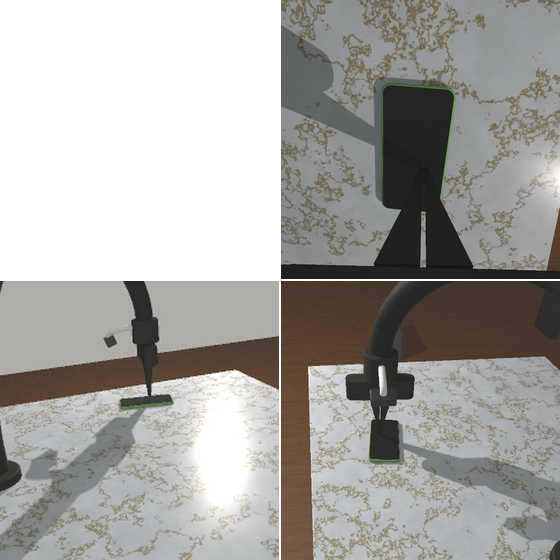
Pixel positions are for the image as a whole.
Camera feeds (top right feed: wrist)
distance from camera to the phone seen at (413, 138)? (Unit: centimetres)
17.3 centimetres from the camera.
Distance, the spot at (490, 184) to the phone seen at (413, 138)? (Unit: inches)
approx 4.3 inches
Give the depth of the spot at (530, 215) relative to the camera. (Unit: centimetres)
About 21.0 centimetres from the camera.
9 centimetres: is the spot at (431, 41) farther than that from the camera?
Yes.
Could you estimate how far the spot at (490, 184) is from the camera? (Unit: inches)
It's about 7.8 inches away.
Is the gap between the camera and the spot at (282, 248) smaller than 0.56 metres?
Yes.
